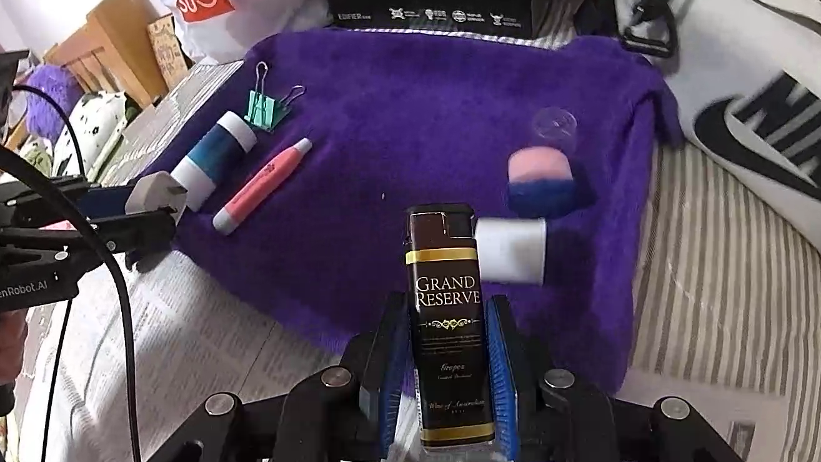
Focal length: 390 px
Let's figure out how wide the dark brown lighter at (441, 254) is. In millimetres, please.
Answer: 22 millimetres.
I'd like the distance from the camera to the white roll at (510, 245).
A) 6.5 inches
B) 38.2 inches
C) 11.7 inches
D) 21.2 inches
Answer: A)
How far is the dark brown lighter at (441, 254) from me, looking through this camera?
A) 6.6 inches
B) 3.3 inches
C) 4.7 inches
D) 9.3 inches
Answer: C)
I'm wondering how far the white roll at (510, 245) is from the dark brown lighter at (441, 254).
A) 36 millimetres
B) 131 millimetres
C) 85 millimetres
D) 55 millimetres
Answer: D)
